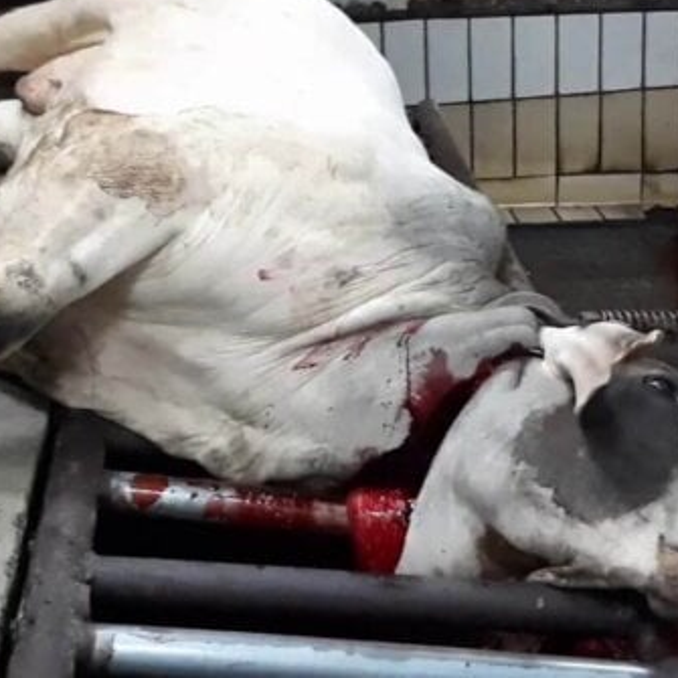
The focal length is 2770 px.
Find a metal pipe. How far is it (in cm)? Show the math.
Pixel: (357, 598)
Edge pixels: (94, 581), (648, 618)
Apparent size = √((648 - 94)² + (618 - 581)²) = 555 px
Actual size ≈ 82.0 cm
Distance = focal length × actual size / apparent size = 2770 × 82.0 / 555 = 409.3 cm
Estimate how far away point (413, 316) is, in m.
4.526
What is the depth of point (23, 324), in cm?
440.4
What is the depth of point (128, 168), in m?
4.488
